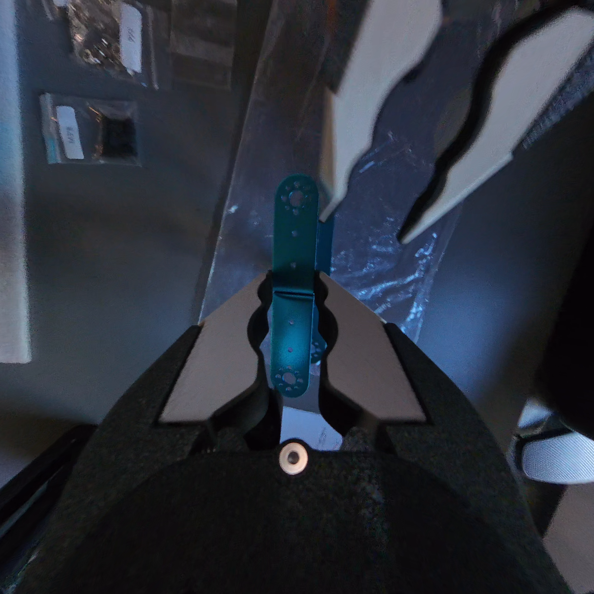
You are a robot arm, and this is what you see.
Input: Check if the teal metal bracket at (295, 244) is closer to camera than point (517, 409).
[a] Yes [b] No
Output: a
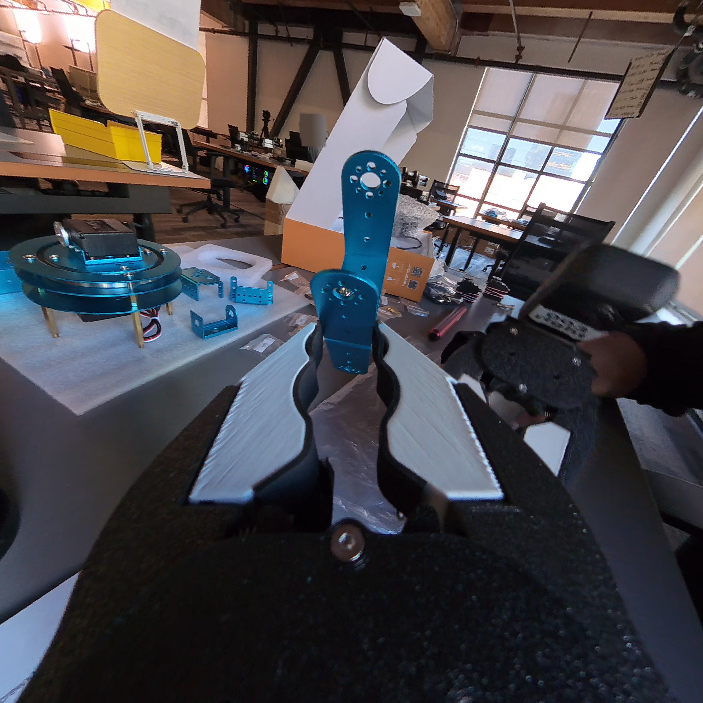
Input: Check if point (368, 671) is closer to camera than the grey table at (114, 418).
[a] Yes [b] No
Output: a
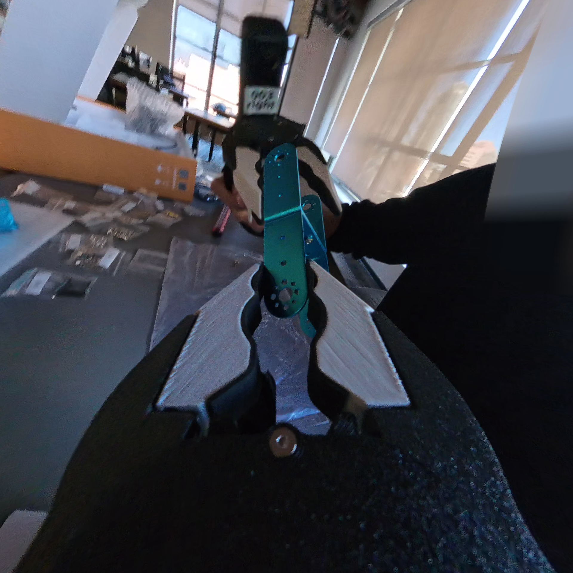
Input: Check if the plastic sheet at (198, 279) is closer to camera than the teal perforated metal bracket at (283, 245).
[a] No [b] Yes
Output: a
